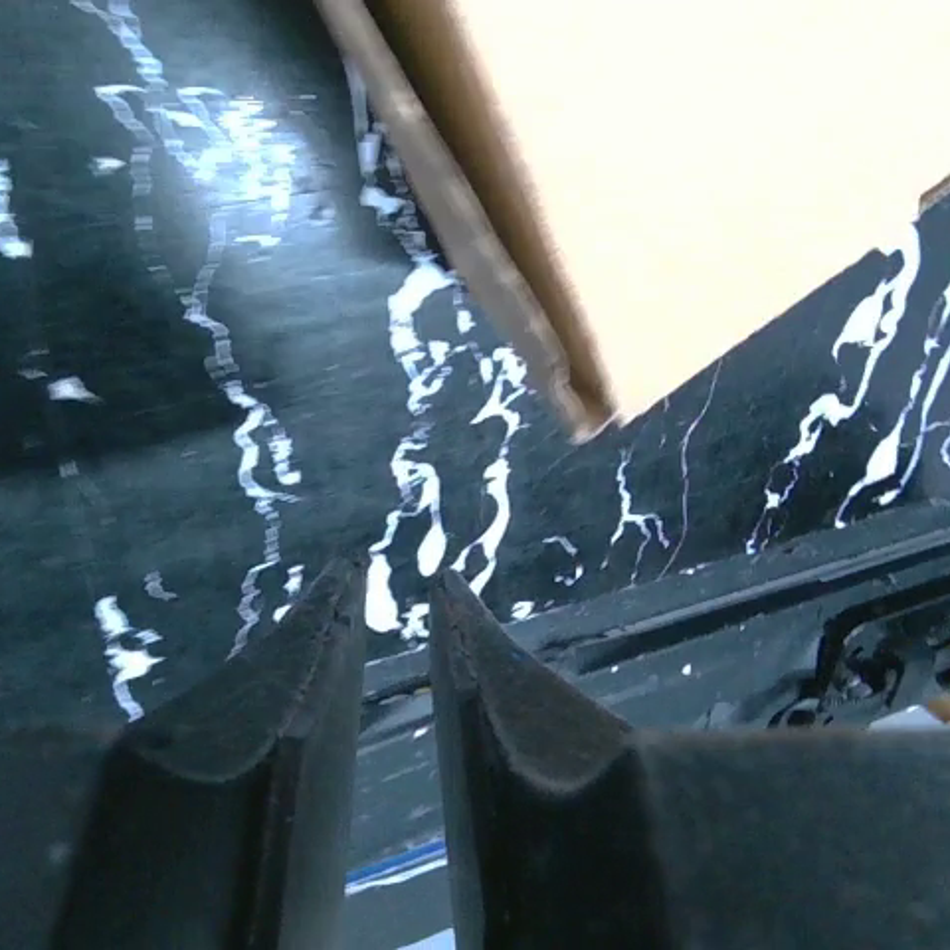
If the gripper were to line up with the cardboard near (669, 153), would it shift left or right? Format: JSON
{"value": "right"}

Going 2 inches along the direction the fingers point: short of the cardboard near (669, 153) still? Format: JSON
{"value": false}

